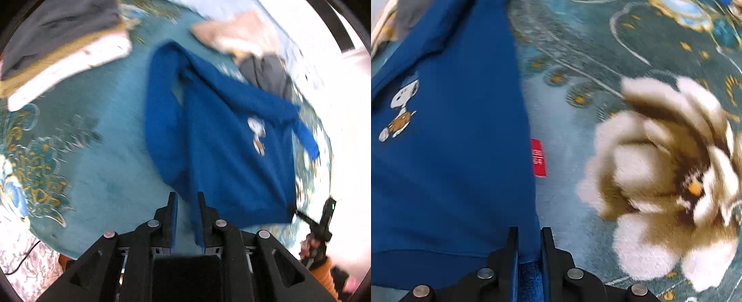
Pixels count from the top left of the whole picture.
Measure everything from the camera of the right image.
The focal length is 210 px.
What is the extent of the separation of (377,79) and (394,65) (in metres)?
0.048

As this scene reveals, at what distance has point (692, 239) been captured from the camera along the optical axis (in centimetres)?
11.8

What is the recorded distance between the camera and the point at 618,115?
15.3 cm

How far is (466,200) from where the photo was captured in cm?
15.3

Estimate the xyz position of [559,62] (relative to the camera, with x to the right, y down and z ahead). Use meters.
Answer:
(0.005, -0.081, 0.179)

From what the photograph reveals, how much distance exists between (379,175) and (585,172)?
0.240 m

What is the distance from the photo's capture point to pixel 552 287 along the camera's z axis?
0.066m

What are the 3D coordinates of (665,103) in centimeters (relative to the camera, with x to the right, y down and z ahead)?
(8.6, -3.9, 14.6)

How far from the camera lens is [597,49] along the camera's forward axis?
0.570 ft

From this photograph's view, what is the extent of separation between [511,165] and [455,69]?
0.453ft

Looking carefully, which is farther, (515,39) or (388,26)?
(388,26)

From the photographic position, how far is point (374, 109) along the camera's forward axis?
0.237 meters

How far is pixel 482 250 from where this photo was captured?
5.53 inches

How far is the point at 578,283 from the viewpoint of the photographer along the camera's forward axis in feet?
0.217

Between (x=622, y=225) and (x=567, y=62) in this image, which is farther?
(x=567, y=62)

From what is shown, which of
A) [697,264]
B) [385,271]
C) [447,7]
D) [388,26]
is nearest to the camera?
[697,264]

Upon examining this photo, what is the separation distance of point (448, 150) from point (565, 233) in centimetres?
12.5

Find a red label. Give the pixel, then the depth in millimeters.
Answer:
(538, 158), 159 millimeters

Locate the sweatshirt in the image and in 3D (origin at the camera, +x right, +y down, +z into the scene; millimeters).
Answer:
(441, 157), at (-104, 3, 171)

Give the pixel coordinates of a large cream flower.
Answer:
(676, 177)
